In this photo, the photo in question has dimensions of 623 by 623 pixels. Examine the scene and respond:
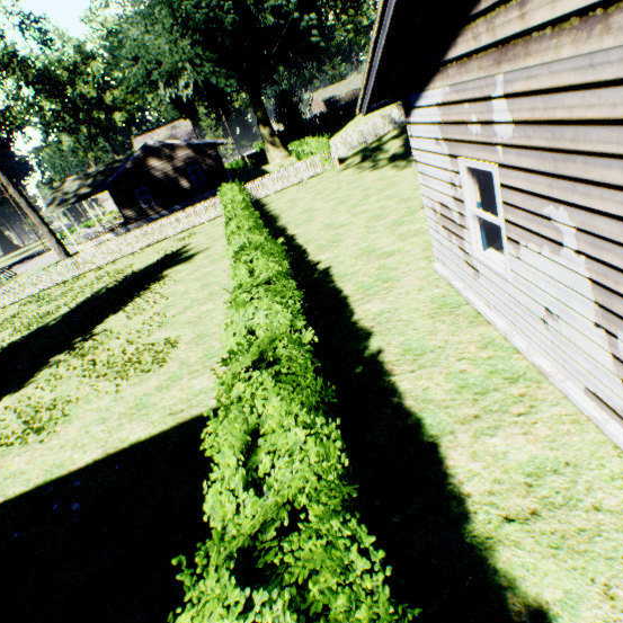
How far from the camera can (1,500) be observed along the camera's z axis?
642cm

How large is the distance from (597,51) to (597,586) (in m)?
4.00

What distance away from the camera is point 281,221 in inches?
684

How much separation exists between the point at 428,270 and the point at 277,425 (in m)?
6.09

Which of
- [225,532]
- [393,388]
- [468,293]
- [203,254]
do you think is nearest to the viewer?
[225,532]

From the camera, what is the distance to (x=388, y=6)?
4.26m

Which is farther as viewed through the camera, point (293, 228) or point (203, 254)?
point (203, 254)

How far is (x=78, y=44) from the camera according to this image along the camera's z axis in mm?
43088

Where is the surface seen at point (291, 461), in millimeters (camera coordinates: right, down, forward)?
(-163, 1158, 2846)

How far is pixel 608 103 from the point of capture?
2.56 m

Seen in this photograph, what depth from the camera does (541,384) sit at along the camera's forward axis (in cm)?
477

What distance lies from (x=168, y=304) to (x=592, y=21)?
40.6 feet

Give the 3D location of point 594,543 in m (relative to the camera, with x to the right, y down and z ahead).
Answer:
(2.41, 1.98, 3.28)

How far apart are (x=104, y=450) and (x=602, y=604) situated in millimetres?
7148

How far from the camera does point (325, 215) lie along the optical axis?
1542 cm

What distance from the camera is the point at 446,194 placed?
19.9ft

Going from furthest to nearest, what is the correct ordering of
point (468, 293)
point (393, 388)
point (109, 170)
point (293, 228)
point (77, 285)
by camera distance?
point (109, 170) → point (77, 285) → point (293, 228) → point (468, 293) → point (393, 388)

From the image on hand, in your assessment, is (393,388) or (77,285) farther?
(77,285)

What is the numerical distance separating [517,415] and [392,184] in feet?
44.1

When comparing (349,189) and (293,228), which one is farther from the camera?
(349,189)

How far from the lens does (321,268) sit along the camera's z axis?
10.5 m

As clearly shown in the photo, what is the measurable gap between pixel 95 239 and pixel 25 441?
29.0m

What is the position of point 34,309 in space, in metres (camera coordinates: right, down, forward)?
(-15.96, -0.16, 20.07)
